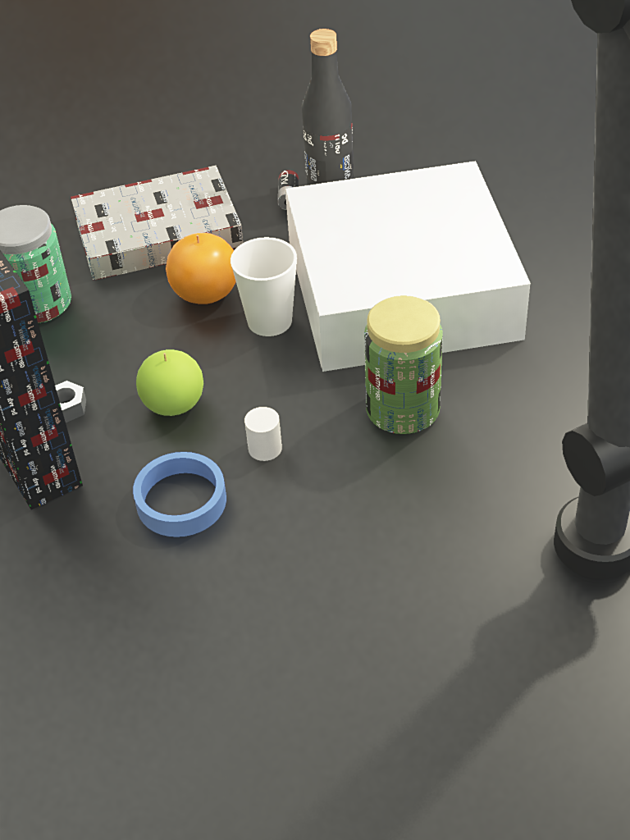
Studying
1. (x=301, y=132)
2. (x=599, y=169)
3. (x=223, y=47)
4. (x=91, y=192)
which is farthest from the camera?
(x=223, y=47)

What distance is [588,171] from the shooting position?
165.6 cm

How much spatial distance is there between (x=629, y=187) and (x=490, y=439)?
44.7cm

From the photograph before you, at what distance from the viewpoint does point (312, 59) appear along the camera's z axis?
149.0cm

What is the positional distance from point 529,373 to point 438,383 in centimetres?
13.7

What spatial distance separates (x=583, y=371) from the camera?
1.410 m

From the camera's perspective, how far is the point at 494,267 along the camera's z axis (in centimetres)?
140.6

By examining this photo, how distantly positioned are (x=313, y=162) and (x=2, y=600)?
2.186 ft

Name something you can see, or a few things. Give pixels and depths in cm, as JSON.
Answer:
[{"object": "box", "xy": [406, 253], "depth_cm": 143.0}, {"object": "cylinder", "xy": [263, 433], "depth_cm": 131.2}]

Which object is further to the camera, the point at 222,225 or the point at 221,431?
the point at 222,225

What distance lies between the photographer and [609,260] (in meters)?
0.994

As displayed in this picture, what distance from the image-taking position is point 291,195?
59.51 inches

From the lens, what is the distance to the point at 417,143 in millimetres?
1717

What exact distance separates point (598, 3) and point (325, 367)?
2.061 ft

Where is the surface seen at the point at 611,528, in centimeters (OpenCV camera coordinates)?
(27.4, 10.0, 118.7)

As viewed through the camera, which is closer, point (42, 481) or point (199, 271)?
point (42, 481)

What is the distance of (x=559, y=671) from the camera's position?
1.153 metres

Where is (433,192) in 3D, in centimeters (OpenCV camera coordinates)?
(13.9, -26.6, 150.3)
